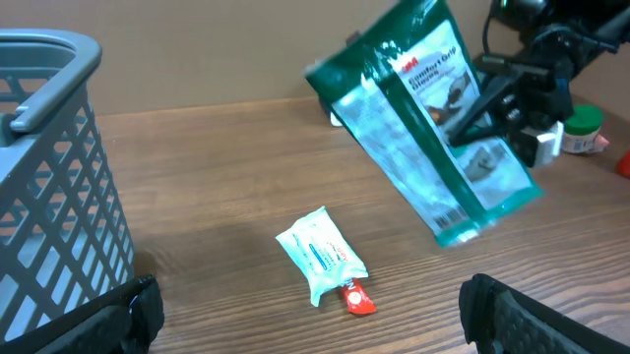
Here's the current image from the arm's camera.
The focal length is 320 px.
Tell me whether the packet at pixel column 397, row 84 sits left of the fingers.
no
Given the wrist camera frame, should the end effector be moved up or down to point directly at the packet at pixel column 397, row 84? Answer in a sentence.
To line up on the packet at pixel column 397, row 84, the camera view shows the gripper should go up.
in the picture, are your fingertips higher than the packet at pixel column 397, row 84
No.
